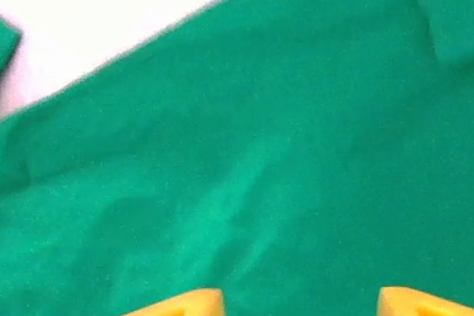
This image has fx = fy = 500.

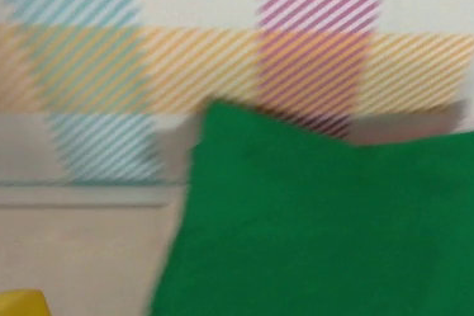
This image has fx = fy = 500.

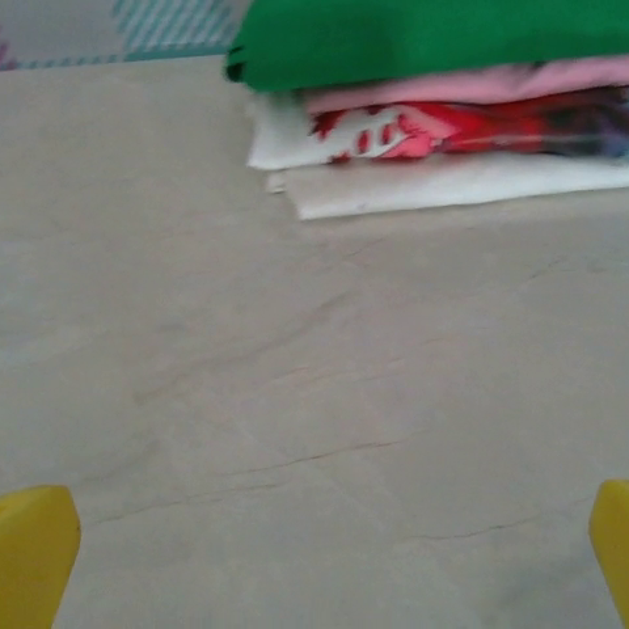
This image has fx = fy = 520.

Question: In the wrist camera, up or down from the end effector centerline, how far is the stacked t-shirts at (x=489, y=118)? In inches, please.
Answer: 2 inches up.

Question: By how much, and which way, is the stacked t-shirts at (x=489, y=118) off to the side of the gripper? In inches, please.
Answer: 3 inches right.

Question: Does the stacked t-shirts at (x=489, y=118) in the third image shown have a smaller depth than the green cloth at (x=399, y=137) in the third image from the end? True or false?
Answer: False.

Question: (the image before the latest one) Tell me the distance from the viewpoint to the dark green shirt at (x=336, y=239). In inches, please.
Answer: About 14 inches.

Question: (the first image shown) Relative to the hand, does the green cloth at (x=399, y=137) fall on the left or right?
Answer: Right.

